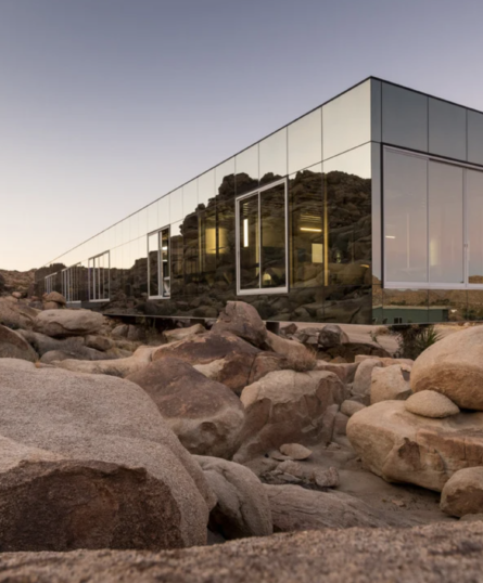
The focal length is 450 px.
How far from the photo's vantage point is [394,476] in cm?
465

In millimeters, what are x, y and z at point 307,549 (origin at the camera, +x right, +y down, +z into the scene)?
(158, 616, 1039)

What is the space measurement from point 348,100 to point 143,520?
10.0 m

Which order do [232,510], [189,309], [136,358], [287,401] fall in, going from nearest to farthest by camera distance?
[232,510]
[287,401]
[136,358]
[189,309]

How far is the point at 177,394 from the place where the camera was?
16.0 feet

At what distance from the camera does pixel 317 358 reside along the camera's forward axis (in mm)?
10524

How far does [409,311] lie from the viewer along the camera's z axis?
10016mm

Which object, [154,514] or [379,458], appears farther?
[379,458]

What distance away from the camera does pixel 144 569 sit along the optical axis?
94cm

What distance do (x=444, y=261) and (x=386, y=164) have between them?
2975mm

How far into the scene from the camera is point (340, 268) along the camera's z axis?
10161 millimetres

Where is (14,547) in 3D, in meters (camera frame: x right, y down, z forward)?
(-0.84, 0.95, 1.58)

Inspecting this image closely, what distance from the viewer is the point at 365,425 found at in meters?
5.08

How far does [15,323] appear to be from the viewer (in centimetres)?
1142

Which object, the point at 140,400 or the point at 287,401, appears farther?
the point at 287,401

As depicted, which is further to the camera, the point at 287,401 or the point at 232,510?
the point at 287,401

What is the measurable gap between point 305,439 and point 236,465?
281 centimetres

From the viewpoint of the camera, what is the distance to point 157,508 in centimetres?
189

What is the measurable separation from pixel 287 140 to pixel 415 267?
4.70 metres

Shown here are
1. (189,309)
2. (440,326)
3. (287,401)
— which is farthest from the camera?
(189,309)

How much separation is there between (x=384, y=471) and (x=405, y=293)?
594cm

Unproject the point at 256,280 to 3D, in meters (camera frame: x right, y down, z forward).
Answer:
(0.44, -0.33, 13.15)

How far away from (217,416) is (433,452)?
2227 mm
